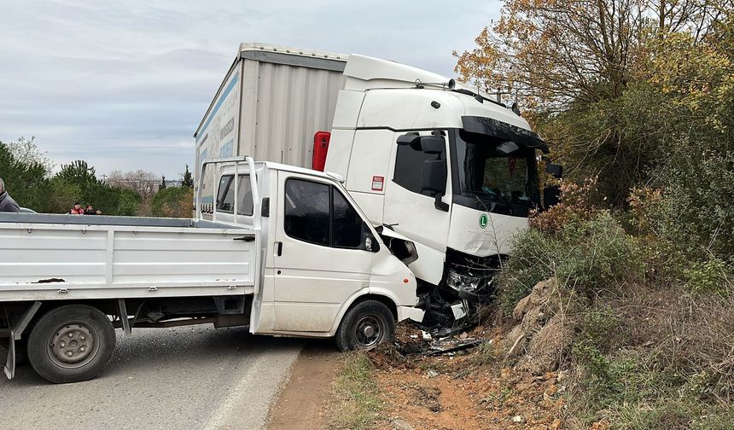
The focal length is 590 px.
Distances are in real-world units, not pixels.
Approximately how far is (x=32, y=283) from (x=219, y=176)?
3006 mm

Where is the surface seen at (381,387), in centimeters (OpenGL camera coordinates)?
(13, -164, -559)

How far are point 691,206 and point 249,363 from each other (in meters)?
5.09

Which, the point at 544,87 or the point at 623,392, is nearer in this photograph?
the point at 623,392

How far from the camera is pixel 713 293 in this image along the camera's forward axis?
5.12m

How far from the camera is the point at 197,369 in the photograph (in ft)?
20.1

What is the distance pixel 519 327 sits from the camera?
6.11 m

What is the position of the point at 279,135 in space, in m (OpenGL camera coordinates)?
(-1.24, 1.13, -8.34)

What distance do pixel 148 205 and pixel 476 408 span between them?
149 ft

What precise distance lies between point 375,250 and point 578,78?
7.75m

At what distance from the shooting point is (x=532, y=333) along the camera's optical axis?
576cm

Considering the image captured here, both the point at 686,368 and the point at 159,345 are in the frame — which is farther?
the point at 159,345

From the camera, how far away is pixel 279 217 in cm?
620

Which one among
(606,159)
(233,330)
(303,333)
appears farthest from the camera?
(606,159)

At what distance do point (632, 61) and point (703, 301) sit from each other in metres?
7.82

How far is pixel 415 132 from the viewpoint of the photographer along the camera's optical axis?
7.73 metres

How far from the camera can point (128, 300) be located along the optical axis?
5777 millimetres

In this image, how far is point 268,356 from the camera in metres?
6.61

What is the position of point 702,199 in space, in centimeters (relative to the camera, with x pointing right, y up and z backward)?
(360, 17, -630)

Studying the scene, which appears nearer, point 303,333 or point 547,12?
point 303,333

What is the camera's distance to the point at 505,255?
787 centimetres

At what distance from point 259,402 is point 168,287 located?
149 cm

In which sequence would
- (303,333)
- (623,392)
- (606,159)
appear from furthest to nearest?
(606,159) > (303,333) > (623,392)
